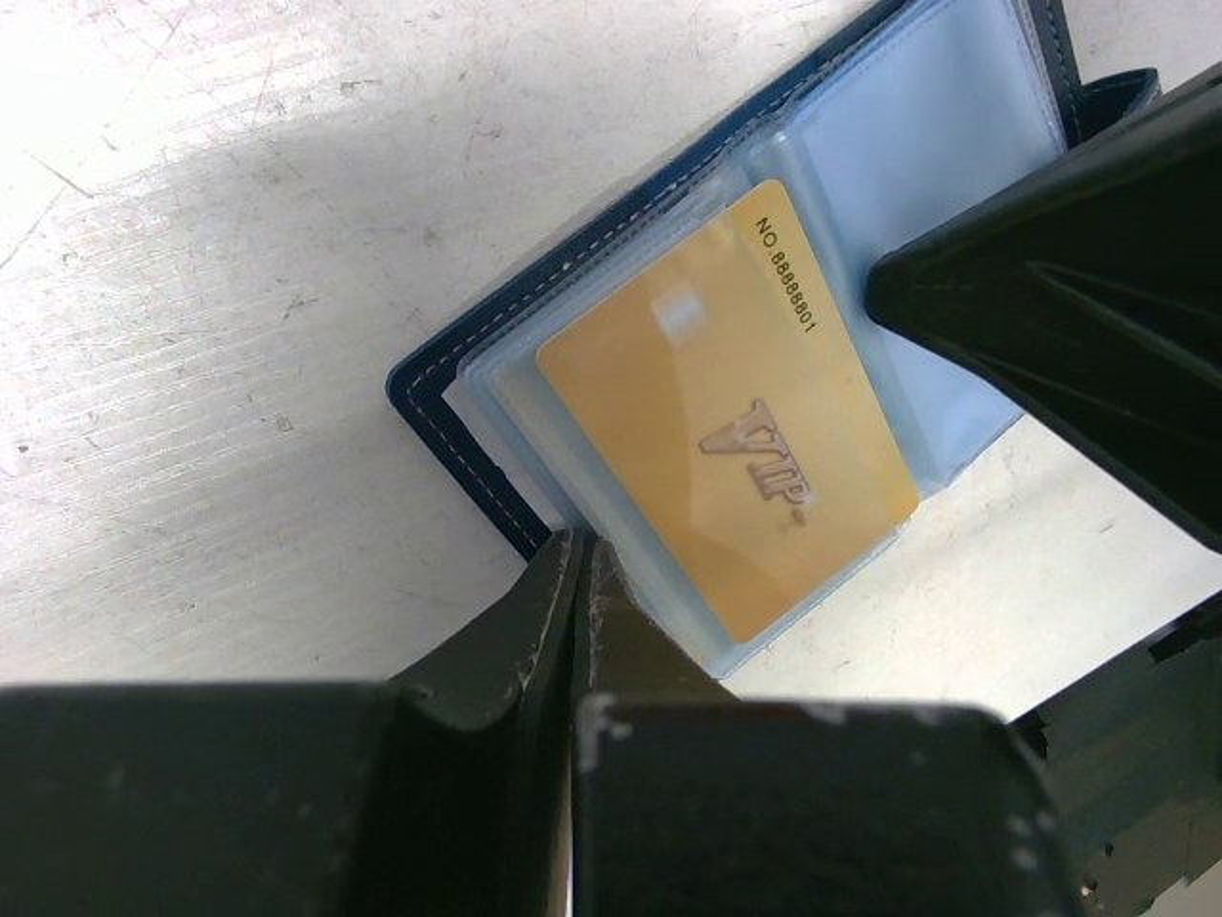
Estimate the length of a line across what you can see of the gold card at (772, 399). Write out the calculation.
Physical size: about 5.3 cm
Opposite edges: (634, 498), (850, 344)
Apparent size = sqrt((850 - 634)^2 + (498 - 344)^2) = 265 px
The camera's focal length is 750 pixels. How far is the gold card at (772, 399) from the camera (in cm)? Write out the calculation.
Distance = focal length * physical size / apparent size = 750 * 5.3 / 265 = 15.0 cm
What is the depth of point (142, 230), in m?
0.109
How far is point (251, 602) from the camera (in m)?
0.132
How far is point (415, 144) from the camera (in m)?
0.120
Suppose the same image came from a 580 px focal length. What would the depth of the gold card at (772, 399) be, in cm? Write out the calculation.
Distance = focal length * physical size / apparent size = 580 * 5.3 / 265 = 11.6 cm
